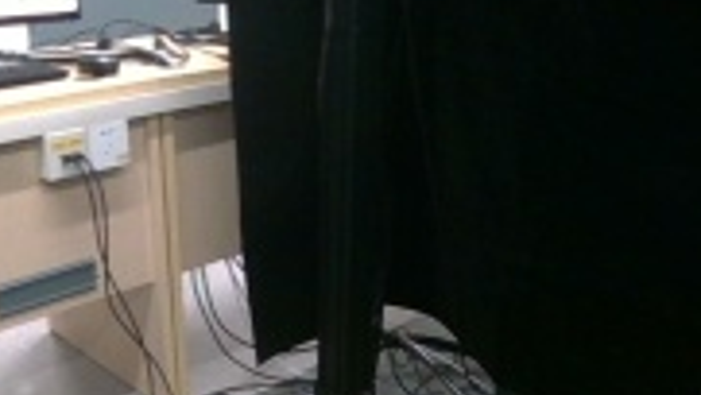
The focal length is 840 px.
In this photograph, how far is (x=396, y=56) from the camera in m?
1.432

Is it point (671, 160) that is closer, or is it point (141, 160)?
point (671, 160)

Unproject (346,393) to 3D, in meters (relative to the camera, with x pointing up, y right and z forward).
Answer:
(-0.360, -0.009, 1.533)

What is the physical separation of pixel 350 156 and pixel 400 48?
19.8 cm

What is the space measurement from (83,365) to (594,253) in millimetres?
1437

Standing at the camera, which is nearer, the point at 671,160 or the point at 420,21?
the point at 671,160

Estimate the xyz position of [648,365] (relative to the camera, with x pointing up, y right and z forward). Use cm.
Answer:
(-24.6, 42.2, 126.6)

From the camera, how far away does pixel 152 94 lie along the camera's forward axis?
156.5cm

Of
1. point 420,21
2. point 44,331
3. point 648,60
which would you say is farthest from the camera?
point 44,331

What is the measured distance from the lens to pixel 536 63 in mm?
1294

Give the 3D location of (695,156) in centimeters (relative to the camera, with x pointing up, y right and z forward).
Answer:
(4.6, 42.9, 115.5)

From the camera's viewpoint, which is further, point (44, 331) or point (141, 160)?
point (44, 331)

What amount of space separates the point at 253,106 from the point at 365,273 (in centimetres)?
35.0

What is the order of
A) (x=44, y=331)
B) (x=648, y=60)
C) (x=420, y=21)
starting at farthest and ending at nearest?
(x=44, y=331) > (x=420, y=21) > (x=648, y=60)

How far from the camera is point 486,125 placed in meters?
1.386

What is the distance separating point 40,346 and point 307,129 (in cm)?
128.8

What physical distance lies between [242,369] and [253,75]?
873 millimetres

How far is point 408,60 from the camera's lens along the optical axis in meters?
1.441

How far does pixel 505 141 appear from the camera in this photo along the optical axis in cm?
136.3

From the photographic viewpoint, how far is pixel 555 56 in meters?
1.271

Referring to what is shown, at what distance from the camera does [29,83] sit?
1.547 metres

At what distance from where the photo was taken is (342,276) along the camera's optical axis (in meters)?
1.457

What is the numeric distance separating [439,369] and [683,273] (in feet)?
2.017
